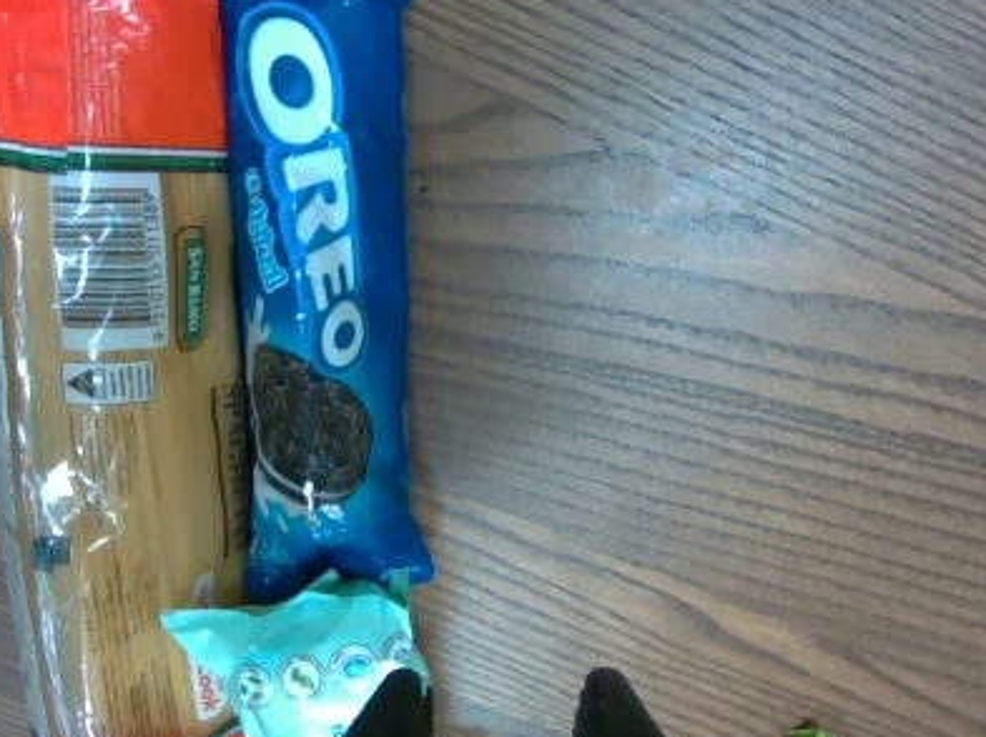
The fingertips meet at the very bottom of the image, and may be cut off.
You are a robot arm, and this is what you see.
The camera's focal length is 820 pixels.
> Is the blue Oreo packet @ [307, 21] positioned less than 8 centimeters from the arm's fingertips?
no
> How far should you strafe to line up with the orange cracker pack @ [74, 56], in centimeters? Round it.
left by 10 centimeters
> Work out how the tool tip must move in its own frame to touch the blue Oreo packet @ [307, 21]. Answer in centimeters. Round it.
left by 4 centimeters / up by 7 centimeters / forward by 15 centimeters
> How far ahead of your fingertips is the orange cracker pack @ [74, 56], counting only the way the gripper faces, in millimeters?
135 millimeters
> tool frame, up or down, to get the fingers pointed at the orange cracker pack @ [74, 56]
up
